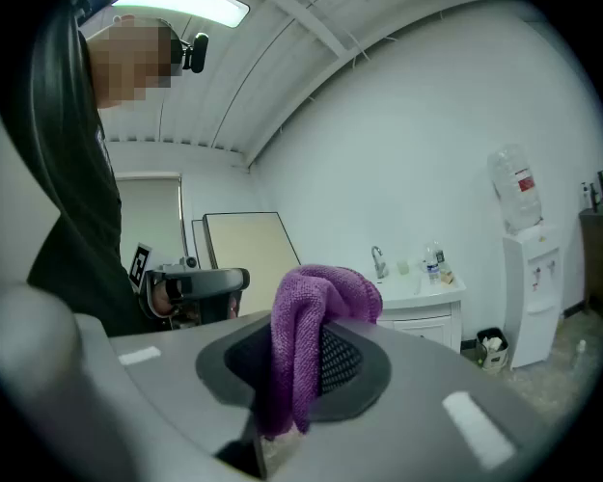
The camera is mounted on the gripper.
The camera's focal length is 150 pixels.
Is the cloth at (313, 333) farther from the camera than point (232, 345), or is it the other way around?
A. the cloth at (313, 333)
B. point (232, 345)
A
Point (229, 172) and point (175, 174): which one is nearer to the camera?
A. point (229, 172)
B. point (175, 174)
B
How far is point (265, 237) from where the picture was taken?
A. 1.67m
B. 1.17m
A
Please verify whether the lens is less than 0.7m from point (223, 235).
A. No
B. Yes
A
